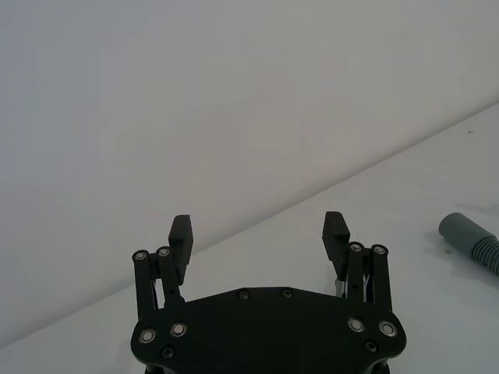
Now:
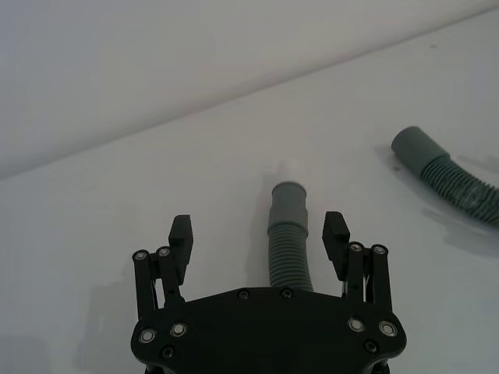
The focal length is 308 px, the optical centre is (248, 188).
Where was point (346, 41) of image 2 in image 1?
[383, 138]
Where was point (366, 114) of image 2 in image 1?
[412, 201]
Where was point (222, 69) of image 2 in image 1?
[279, 180]
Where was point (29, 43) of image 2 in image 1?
[143, 189]
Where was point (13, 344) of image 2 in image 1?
out of view
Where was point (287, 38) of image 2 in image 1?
[329, 147]
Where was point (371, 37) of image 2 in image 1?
[405, 130]
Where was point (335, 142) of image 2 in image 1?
[386, 231]
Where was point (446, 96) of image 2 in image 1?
[488, 173]
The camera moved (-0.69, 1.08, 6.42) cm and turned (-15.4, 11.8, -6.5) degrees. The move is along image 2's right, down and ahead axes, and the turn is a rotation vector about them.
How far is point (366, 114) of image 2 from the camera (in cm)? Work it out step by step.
Match in image 1: (412, 201)
Lens distortion: small
Without the rotation = (412, 201) rotated by (15.4, -11.8, 6.5) degrees = (342, 133)
Shift in x = 342 - 366 = -24 px
Pixels from centre = 342 - 248 = 94 px
Depth = (focal length * move right - pixels from centre * move ahead) / shift = (308 * (-0.69) - 94 * 6.42) / (-24) = (-212.52 - 603.48) / (-24) = -816 / (-24) = 34.0 cm
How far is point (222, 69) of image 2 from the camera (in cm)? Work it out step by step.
Match in image 1: (279, 180)
Lens distortion: small
Without the rotation = (279, 180) rotated by (15.4, -11.8, 6.5) degrees = (221, 94)
Shift in y = 94 - 69 = 25 px
Pixels from centre = 94 - 188 = -94 px
Depth = (focal length * move down - pixels from centre * move ahead) / shift = (308 * 1.08 - (-94) * 6.42) / 25 = (332.64 - (-603.48)) / 25 = 936.12 / 25 = 37.4 cm
